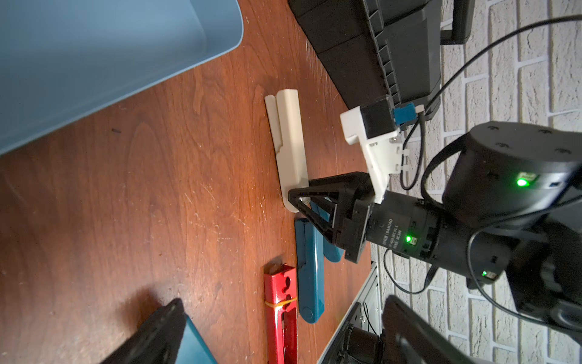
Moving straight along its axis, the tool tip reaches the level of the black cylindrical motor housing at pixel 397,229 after 3.5 in.
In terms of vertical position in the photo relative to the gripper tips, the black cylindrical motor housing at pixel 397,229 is further up.
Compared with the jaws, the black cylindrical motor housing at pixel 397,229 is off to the right.
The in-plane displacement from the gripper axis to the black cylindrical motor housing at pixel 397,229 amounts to 4.1 in to the right and 1.2 in down.
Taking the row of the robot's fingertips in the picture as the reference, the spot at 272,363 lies below it.
